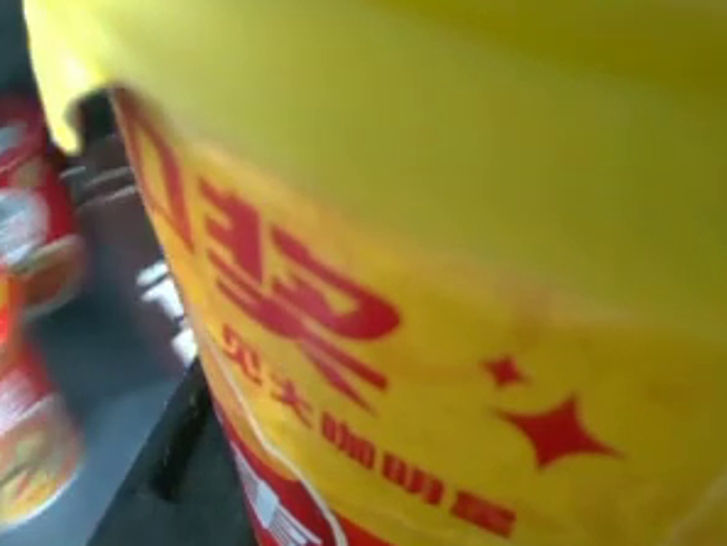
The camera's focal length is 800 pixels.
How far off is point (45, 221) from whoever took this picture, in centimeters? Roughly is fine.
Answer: roughly 43 centimeters
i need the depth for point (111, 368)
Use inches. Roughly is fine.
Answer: roughly 17 inches
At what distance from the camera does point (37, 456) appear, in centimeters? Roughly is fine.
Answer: roughly 36 centimeters
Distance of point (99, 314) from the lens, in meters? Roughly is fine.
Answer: roughly 0.47 meters
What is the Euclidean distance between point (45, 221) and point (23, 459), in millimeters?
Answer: roughly 138 millimeters
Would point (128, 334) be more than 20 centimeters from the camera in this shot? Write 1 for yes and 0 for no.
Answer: 1
